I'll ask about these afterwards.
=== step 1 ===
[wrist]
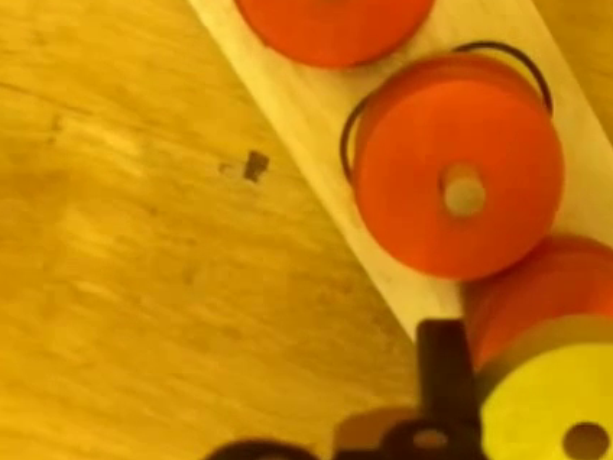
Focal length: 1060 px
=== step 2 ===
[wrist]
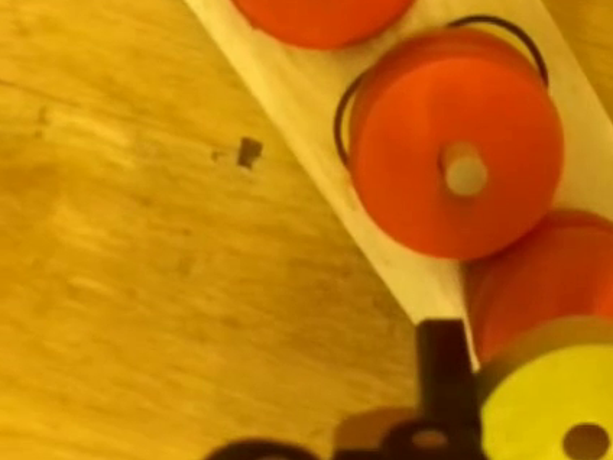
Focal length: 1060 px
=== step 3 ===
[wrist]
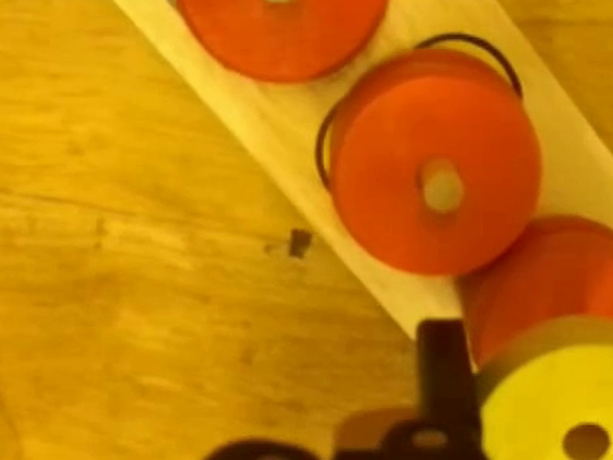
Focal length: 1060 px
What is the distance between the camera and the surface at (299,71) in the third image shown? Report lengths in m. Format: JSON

{"result_m": 0.185}

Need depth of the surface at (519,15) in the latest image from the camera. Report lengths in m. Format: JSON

{"result_m": 0.203}

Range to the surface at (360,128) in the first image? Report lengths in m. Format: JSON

{"result_m": 0.191}

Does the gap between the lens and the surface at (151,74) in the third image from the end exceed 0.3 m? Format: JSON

{"result": false}

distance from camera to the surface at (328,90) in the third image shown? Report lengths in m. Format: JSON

{"result_m": 0.202}

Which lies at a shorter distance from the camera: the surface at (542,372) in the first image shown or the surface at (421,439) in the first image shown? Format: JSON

{"result": "surface at (421,439) in the first image shown"}

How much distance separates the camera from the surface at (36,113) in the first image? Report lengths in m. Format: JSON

{"result_m": 0.216}

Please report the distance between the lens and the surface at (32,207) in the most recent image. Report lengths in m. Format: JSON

{"result_m": 0.218}

